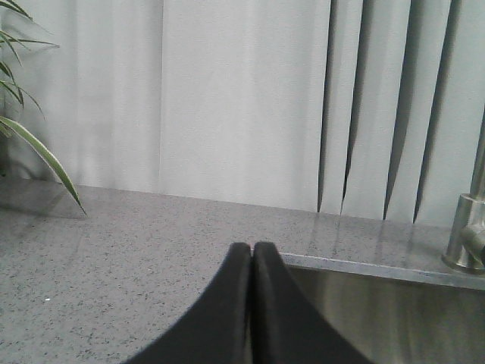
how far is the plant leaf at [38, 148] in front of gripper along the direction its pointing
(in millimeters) 351 mm
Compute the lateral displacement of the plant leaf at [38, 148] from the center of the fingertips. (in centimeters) Left: 24 cm
